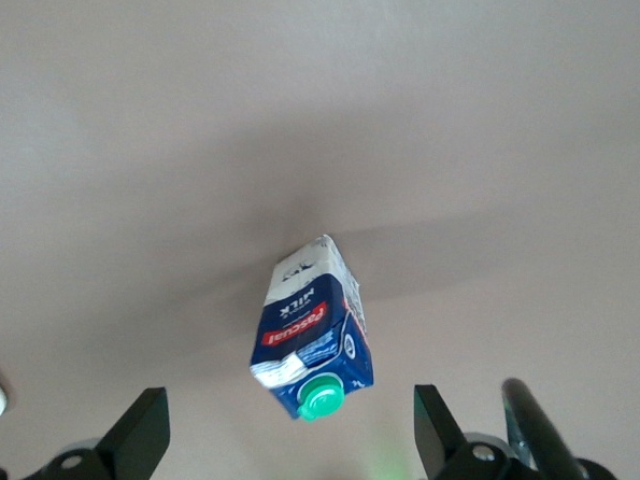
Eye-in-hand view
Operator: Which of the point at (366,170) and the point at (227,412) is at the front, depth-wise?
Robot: the point at (366,170)
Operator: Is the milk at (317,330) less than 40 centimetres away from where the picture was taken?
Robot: yes
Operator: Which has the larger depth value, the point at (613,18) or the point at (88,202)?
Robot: the point at (88,202)
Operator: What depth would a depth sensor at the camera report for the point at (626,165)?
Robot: 43.8 centimetres
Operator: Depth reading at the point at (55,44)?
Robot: 39.8 centimetres
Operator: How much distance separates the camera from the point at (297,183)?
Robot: 44.7 centimetres
